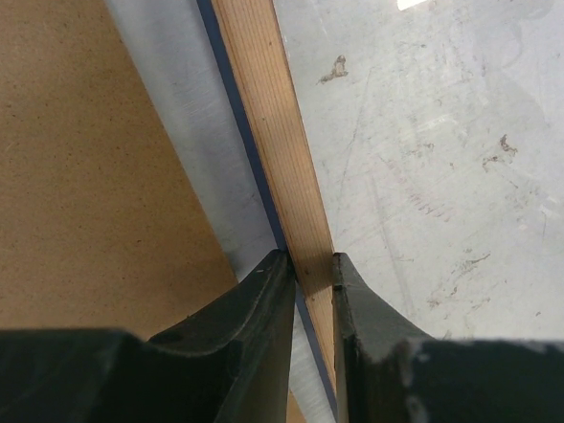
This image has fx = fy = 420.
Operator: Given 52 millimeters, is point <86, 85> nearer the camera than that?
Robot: no
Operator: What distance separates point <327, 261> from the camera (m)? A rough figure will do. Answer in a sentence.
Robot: Relative to the camera, point <327, 261> sits at a depth of 0.15 meters.
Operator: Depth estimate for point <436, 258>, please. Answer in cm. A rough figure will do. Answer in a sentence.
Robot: In camera coordinates, point <436, 258> has a depth of 19 centimeters.
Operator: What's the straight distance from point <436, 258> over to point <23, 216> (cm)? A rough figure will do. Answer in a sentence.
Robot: The 3D distance between point <436, 258> and point <23, 216> comes to 16 centimeters.
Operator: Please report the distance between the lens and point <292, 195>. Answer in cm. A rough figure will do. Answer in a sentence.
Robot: The range from the camera to point <292, 195> is 14 centimeters.
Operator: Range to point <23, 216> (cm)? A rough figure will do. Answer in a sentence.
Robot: In camera coordinates, point <23, 216> has a depth of 12 centimeters.
